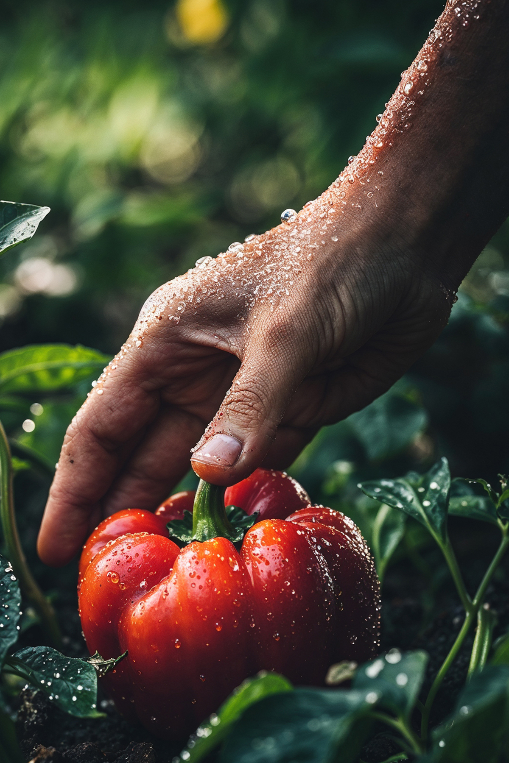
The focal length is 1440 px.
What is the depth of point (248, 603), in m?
0.46
